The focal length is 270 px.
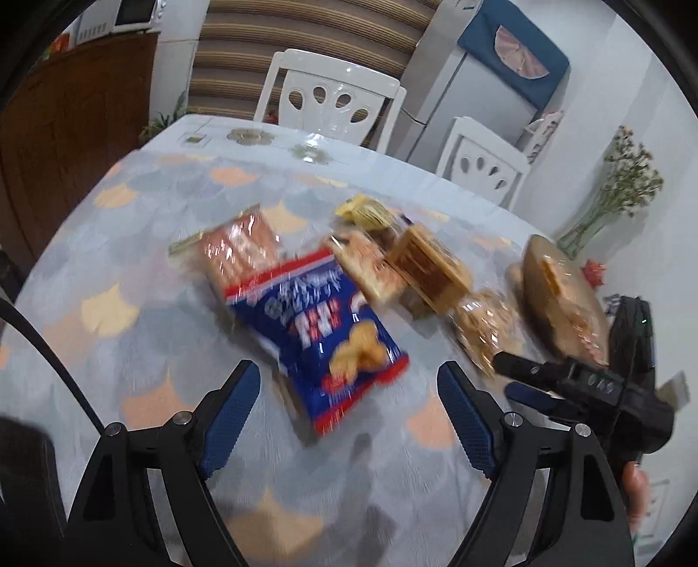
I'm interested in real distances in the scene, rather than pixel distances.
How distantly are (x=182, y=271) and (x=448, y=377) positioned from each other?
198 mm

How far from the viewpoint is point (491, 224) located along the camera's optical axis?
517mm

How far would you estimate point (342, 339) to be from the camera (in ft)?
0.521

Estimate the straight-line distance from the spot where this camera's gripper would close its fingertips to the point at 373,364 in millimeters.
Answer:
40

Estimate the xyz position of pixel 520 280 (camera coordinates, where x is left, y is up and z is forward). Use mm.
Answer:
(-287, 16, 375)

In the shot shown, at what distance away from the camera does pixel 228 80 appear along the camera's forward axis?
1.138 meters

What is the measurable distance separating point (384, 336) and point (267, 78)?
677 mm

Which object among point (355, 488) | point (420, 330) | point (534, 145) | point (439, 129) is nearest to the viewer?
point (355, 488)

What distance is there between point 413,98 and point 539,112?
62.1 centimetres

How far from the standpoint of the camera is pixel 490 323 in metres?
0.229

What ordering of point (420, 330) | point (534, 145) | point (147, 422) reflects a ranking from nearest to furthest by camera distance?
point (147, 422)
point (420, 330)
point (534, 145)

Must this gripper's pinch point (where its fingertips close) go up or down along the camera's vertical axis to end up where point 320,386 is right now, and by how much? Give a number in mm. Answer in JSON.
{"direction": "down", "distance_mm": 20}

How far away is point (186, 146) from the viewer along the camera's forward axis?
0.319m

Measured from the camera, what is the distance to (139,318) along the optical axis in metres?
0.149

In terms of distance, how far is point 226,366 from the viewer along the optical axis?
15.7cm

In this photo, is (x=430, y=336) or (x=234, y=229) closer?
(x=234, y=229)

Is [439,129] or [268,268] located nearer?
[268,268]

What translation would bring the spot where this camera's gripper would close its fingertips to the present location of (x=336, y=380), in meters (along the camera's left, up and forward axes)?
(0.005, -0.017, 0.020)

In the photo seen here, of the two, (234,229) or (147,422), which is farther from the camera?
(234,229)

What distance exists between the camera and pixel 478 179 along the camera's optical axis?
0.722m

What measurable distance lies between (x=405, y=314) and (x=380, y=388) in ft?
0.261

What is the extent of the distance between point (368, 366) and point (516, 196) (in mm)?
925

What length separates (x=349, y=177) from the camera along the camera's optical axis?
39.7 centimetres

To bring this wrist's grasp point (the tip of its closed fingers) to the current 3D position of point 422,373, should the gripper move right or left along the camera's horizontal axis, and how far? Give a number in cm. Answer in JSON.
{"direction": "right", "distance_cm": 6.3}

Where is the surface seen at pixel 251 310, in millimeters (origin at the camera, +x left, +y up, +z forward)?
(57, -12, 153)

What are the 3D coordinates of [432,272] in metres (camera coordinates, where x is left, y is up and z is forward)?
(-0.069, 0.014, 0.207)

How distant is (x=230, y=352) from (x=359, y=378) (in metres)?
0.086
